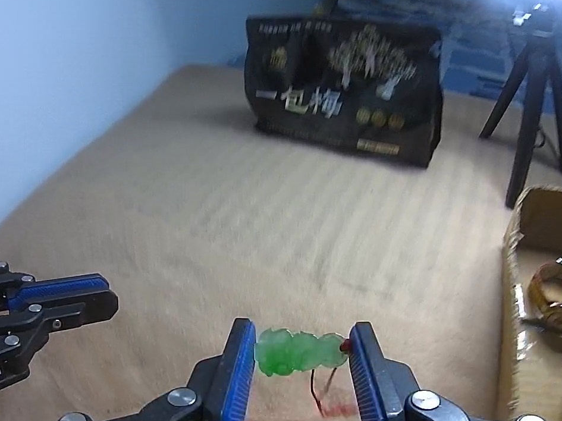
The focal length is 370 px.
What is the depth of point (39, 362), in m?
0.258
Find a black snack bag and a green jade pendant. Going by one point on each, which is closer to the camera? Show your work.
Black snack bag: pixel (348, 84), depth: about 37.8 cm
Green jade pendant: pixel (282, 353), depth: about 12.1 cm
Comparison: 12.1 < 37.8
Answer: green jade pendant
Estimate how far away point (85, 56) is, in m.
0.472
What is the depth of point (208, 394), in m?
0.082
